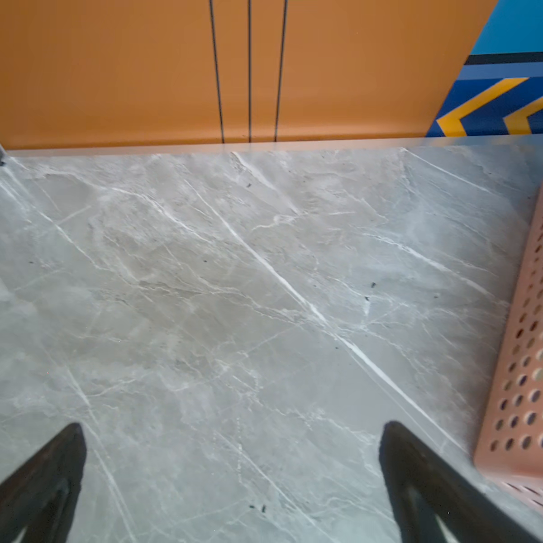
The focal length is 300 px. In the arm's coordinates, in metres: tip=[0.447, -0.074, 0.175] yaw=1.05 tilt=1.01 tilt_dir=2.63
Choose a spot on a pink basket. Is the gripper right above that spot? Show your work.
Pink basket: pixel (521, 449)
Going straight down, the gripper lands at: (236, 454)
Offset right in the image: about 0.173 m
Offset up in the image: about -0.001 m
Image right, in the arm's axes = (cos(yaw), sin(yaw)) = (cos(1.05), sin(1.05)) = (0.498, 0.867)
Image up, in the arm's axes = (-sin(yaw), cos(yaw)) = (-0.867, 0.498)
Move = offset right * image right + offset up * image up = 0.173 * (0.498, 0.867) + (-0.001) * (-0.867, 0.498) = (0.087, 0.149) m
Goal = tip + move = (0.447, -0.074) + (0.087, 0.149) = (0.534, 0.075) m
Distance to move = sqrt(0.087^2 + 0.149^2) = 0.173 m
Lined up (within 0.02 m)? 0.173 >= 0.02, so no
